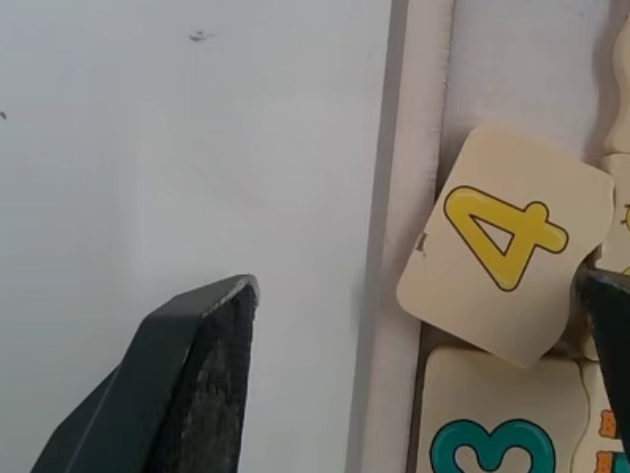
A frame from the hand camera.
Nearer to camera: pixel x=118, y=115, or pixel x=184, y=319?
Pixel x=184, y=319 is nearer.
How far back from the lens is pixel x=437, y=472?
Around 4.4 inches.
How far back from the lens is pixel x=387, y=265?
The depth is 4.4 inches.
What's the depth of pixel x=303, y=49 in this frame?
4.4 inches from the camera.
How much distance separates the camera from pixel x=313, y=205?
Maybe 4.5 inches.
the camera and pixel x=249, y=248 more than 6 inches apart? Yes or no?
No
